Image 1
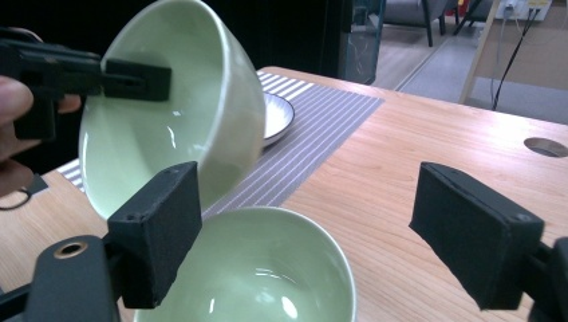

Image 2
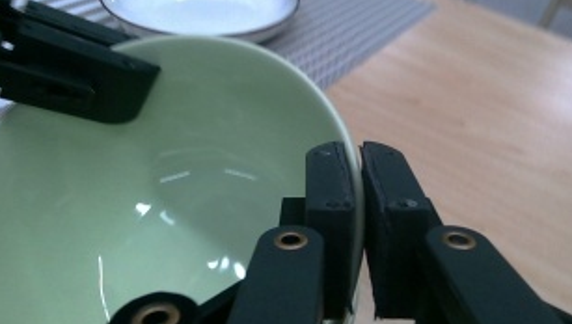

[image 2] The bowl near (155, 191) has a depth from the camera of 6.2 inches.
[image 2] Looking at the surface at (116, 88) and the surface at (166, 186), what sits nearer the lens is the surface at (116, 88).
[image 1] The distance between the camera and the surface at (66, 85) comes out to 5.9 inches.
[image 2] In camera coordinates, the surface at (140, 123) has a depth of 5.6 inches.
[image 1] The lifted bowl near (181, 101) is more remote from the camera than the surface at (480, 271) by 5.4 inches.
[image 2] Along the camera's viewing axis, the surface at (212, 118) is 5.6 inches out.
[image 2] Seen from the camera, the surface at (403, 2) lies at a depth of 18.7 inches.
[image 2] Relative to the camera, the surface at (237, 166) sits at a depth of 6.1 inches.
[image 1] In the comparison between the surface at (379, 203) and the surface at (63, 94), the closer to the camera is the surface at (63, 94).
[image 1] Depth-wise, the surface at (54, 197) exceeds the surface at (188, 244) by 11.0 inches.
